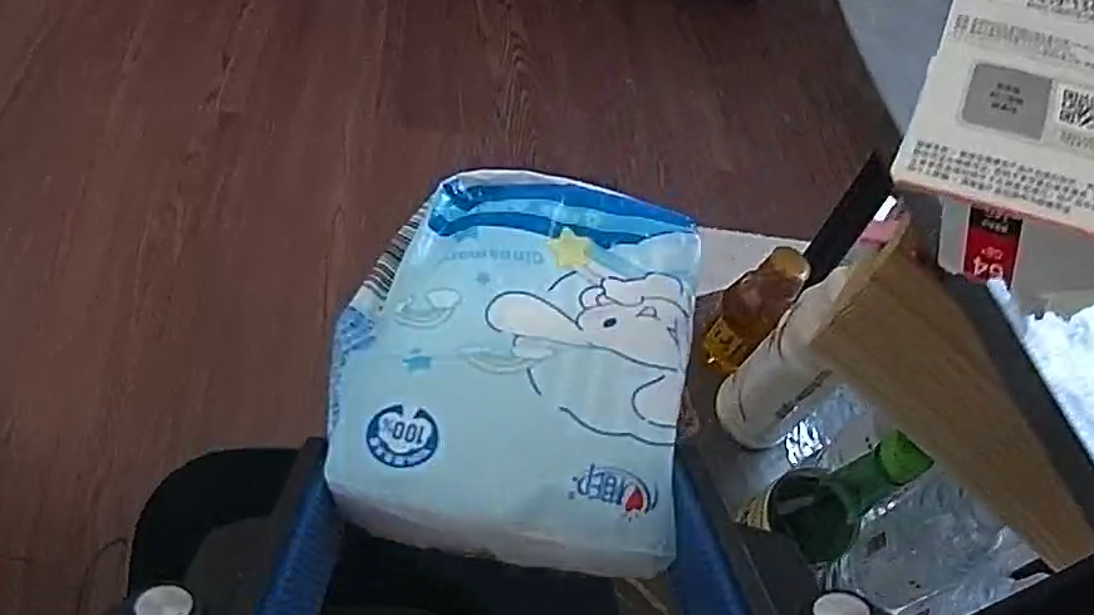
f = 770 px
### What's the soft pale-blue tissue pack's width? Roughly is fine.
0.06 m

